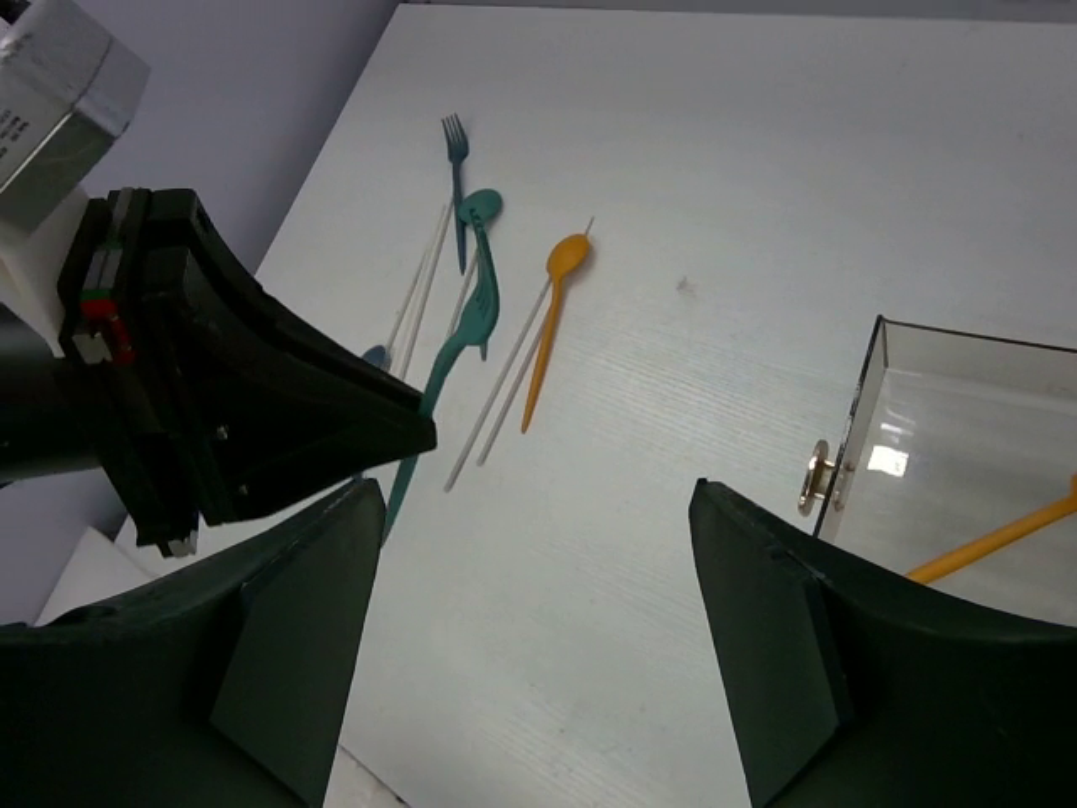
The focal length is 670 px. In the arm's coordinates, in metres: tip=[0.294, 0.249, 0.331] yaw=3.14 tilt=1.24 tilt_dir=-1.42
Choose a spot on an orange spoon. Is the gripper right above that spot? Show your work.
Orange spoon: at (569, 253)
Spot straight below the gripper: (745, 594)
Offset right in the picture ≈ -0.111 m
Offset up in the picture ≈ 0.279 m
Picture right, in the arm's axes = (cos(yaw), sin(yaw)) = (cos(3.14), sin(3.14)) = (-1.000, 0.002)
Picture up, in the arm's axes = (-sin(yaw), cos(yaw)) = (-0.002, -1.000)
Move = offset right * picture right + offset up * picture up = -0.111 * (-1.000, 0.002) + 0.279 * (-0.002, -1.000) = (0.110, -0.279) m
Target = tip + move = (0.294, 0.249) + (0.110, -0.279) = (0.404, -0.030) m
Distance to move = sqrt(0.110^2 + (-0.279)^2) = 0.300 m
Lined up (within 0.02 m)? 0.300 >= 0.02, so no
